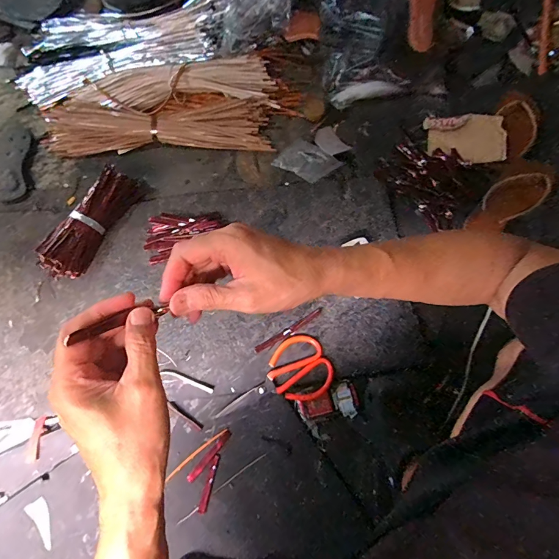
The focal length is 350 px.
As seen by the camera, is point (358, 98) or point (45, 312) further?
point (358, 98)

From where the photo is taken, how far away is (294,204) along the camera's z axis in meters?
0.77

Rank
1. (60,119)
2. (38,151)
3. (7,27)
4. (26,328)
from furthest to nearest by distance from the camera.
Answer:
(7,27)
(38,151)
(60,119)
(26,328)

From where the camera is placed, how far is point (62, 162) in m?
0.84

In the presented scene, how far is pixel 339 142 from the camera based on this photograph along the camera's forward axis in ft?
2.86

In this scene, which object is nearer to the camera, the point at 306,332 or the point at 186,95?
the point at 306,332

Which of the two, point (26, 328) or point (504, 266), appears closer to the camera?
point (504, 266)

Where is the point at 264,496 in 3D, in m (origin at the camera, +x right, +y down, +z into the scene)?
(-0.027, 0.369, 0.595)

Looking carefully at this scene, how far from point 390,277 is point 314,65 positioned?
874mm

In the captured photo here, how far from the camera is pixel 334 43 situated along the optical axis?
2.953 ft

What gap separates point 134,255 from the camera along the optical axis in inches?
28.28

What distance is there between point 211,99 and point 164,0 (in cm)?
48.6

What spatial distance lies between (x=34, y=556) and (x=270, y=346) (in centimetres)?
50.5

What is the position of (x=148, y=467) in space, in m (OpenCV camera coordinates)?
(-0.086, 0.122, 0.223)

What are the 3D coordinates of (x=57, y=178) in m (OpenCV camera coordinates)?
(-0.551, -0.250, 0.829)

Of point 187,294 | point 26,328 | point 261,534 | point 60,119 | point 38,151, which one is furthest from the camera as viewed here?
point 38,151

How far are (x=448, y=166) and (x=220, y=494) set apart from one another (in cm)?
80.1

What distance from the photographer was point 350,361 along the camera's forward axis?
0.68 m

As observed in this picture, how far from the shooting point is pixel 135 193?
0.77 m

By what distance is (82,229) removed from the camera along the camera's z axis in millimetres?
691

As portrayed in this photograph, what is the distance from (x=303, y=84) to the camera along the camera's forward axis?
3.093ft

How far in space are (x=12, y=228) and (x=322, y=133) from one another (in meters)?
0.76

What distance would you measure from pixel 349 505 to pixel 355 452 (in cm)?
8.3
